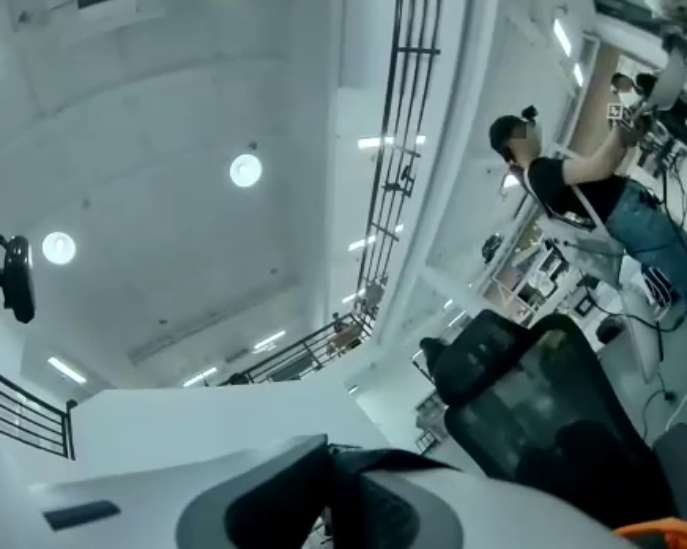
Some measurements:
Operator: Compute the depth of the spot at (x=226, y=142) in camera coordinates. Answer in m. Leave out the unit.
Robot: 3.846
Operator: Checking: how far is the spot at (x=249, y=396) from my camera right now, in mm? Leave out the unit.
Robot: 2563
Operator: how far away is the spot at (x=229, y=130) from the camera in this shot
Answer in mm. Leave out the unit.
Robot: 3757
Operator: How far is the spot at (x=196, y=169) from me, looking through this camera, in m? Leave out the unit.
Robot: 3.759
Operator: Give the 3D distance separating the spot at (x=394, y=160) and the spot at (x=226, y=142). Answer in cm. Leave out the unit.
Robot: 289.8
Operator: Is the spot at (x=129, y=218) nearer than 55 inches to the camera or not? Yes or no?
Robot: No
